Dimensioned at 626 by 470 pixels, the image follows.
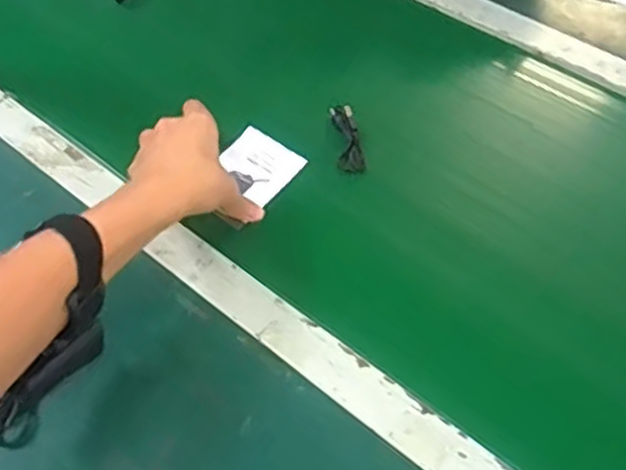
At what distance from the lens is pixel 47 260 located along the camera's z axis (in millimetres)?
428

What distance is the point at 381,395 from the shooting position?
1.778ft

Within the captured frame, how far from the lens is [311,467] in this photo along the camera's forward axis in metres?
0.509

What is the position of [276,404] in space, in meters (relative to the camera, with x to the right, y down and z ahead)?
(-0.028, 0.119, 0.536)

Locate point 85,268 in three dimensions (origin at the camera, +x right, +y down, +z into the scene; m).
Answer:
(-0.141, 0.020, 0.448)

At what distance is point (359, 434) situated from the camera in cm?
52.9

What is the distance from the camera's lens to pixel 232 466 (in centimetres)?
50.5

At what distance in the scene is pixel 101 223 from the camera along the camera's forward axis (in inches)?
18.20

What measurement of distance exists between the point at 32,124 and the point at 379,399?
16.10 inches

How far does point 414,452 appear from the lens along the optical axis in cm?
52.3

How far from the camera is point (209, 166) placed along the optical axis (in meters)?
0.550

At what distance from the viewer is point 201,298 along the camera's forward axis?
584mm

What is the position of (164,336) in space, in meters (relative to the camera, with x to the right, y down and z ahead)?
(-0.114, 0.076, 0.560)
